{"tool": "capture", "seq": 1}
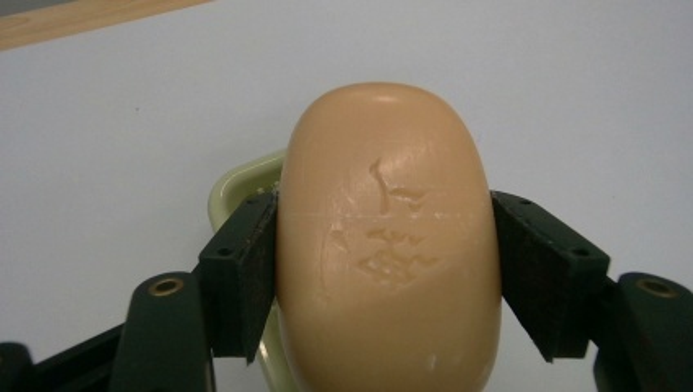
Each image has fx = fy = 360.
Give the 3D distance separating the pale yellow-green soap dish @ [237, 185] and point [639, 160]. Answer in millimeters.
234
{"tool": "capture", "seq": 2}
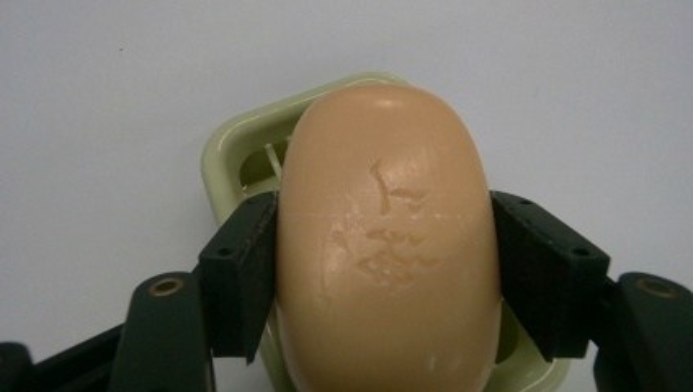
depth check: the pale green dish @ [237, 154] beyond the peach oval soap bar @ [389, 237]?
yes
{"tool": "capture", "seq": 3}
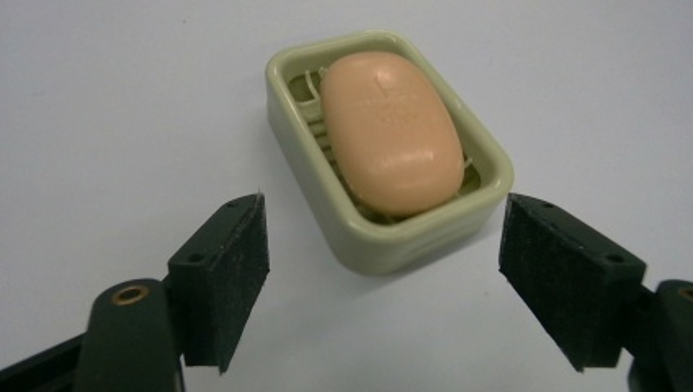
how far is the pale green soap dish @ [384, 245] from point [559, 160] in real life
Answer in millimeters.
135
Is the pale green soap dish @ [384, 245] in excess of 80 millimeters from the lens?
yes
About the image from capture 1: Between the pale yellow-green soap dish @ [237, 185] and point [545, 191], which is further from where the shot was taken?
point [545, 191]
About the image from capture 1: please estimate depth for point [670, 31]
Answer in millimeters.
269
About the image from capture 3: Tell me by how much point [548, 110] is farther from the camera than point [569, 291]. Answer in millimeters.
151
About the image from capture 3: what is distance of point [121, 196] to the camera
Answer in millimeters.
171
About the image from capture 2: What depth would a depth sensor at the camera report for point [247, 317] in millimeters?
71
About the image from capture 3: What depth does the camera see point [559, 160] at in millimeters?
206
